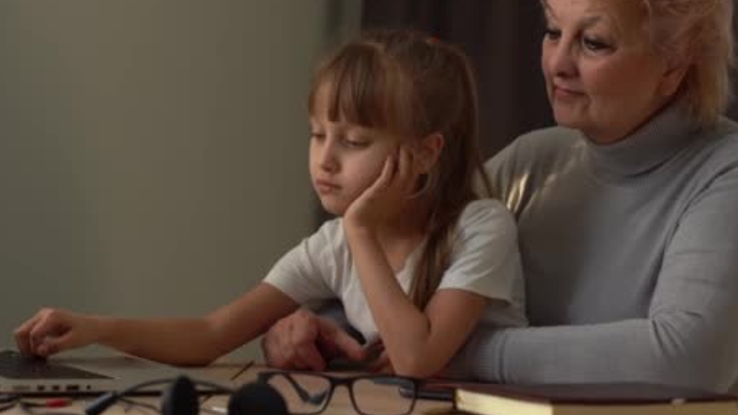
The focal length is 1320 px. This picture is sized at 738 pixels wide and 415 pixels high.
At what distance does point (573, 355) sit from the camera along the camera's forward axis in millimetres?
1451

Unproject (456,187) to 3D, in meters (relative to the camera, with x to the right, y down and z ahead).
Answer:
(0.12, -0.03, 1.74)

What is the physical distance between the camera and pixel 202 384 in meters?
1.05

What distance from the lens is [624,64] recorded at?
166 cm

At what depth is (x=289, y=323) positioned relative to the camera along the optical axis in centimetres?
166

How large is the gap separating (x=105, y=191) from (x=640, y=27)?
1451mm

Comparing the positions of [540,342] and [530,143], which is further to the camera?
[530,143]

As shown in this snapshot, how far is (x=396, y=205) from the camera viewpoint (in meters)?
1.70

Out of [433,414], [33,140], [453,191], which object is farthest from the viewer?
[33,140]

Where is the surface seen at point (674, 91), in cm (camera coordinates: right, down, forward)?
(40, -15, 172)

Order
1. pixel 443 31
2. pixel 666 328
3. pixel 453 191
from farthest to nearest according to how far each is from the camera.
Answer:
pixel 443 31, pixel 453 191, pixel 666 328

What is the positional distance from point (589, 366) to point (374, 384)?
0.24 meters

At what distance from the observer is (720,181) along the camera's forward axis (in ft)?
5.20

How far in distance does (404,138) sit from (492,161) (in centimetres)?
28

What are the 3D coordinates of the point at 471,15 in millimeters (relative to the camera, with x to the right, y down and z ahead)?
(237, -443, 3041)

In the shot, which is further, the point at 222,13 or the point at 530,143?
the point at 222,13

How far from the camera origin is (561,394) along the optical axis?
105 centimetres

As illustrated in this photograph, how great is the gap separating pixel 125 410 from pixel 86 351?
1.65m

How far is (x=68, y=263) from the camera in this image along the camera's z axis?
2.70 metres

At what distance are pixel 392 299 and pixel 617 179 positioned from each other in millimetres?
392

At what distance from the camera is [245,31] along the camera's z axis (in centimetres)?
305

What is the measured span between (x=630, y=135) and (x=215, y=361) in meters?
0.62

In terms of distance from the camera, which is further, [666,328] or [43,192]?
[43,192]
